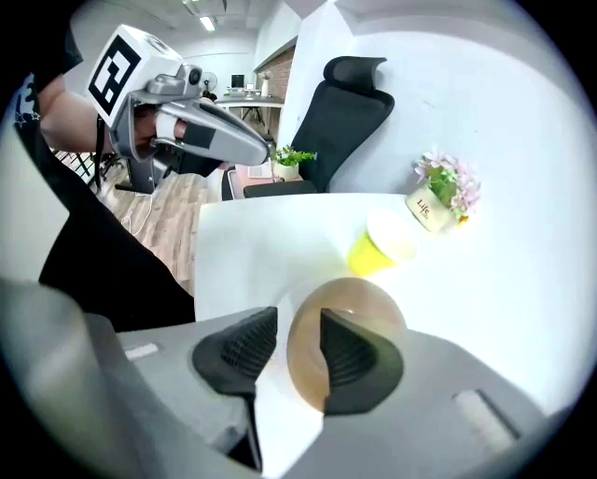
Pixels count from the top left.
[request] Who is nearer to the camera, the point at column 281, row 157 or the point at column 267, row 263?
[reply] The point at column 267, row 263.
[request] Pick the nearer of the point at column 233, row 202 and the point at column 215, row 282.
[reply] The point at column 215, row 282.
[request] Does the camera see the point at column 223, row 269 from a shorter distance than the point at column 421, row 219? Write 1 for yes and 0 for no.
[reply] 1
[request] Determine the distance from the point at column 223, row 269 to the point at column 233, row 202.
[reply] 118 mm.
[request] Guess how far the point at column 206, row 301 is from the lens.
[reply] 131 mm.
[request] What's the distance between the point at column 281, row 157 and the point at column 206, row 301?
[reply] 650 mm.
